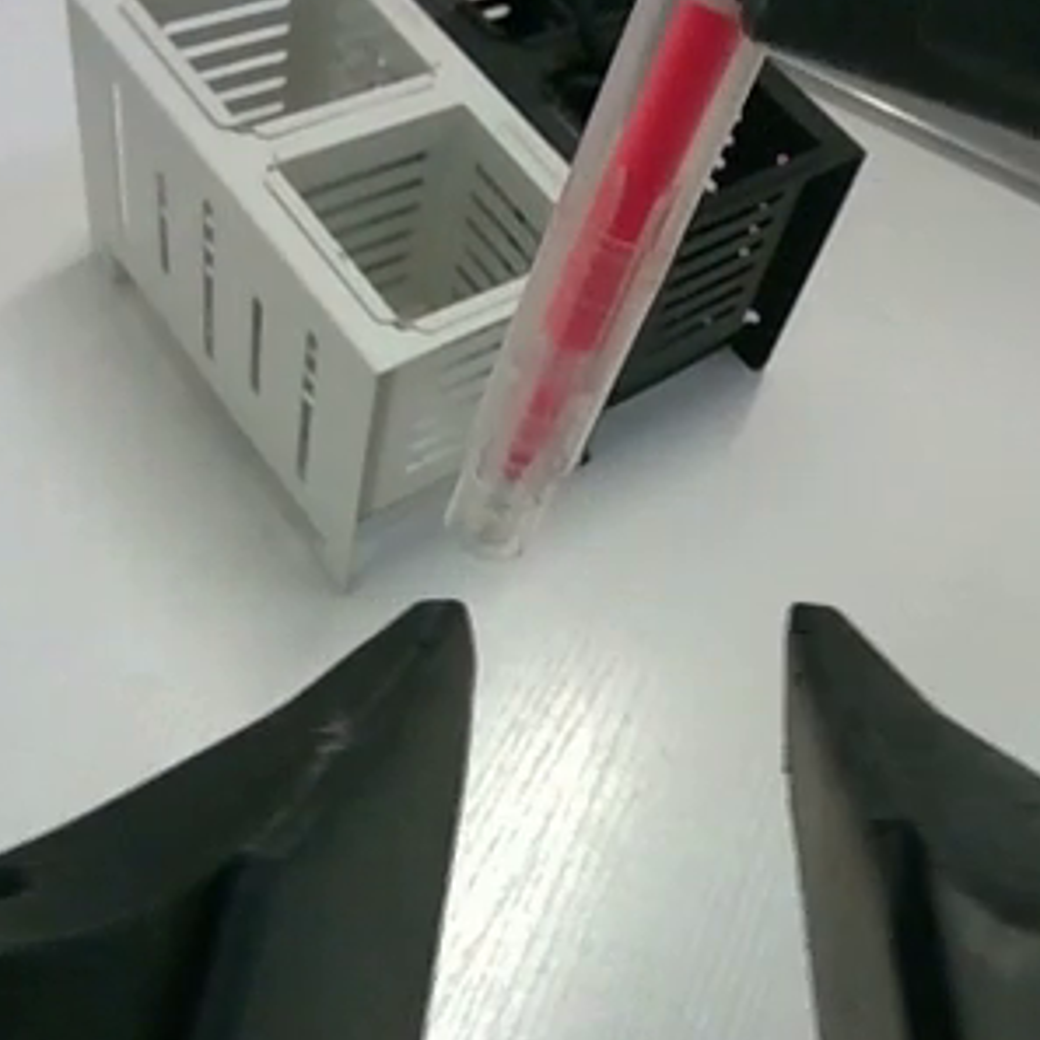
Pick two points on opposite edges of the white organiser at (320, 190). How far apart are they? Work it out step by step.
Actual size ~ 14.6 cm
Edges: (166, 316), (487, 85)
Size in pixels = sqrt((487 - 166)**2 + (316 - 85)**2) = 395 px
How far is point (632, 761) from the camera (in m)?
0.483
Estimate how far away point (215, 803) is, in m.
0.089
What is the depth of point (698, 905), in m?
0.459
